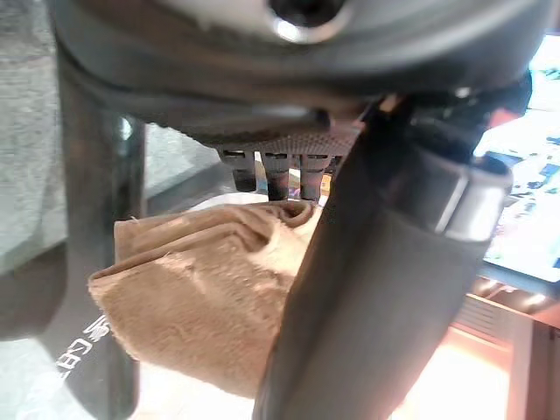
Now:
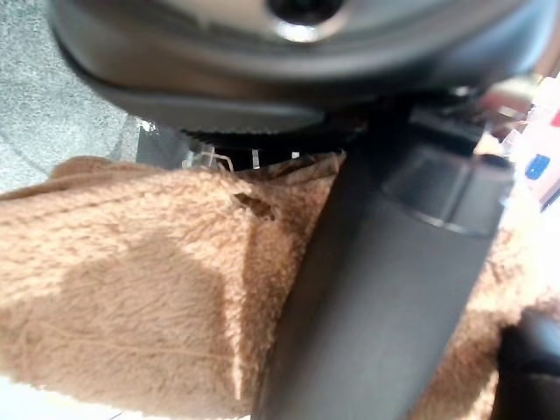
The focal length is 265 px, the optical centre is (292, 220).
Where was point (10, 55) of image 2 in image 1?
out of view
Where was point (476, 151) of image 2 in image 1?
on the gripper
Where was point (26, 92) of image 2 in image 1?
out of view
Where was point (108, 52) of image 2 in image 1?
on the gripper
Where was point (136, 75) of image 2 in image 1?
on the gripper
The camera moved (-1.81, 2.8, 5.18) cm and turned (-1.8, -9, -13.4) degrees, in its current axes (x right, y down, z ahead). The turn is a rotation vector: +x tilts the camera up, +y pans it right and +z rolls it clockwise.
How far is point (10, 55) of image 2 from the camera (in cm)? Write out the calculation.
Match in image 1: out of view, so can't triangulate
Depth by eye ≈ 37.9 cm
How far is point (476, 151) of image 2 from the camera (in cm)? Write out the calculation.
Match in image 1: it moves with the camera, so can't triangulate
Depth by eye ≈ 5.3 cm
